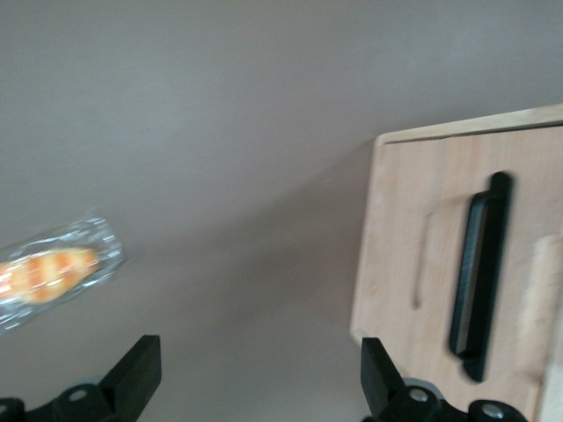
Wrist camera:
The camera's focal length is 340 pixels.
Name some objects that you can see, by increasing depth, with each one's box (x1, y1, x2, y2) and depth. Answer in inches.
- plastic wrapped bread: [0, 217, 123, 335], 15.9 in
- wooden cabinet: [351, 106, 563, 421], 15.9 in

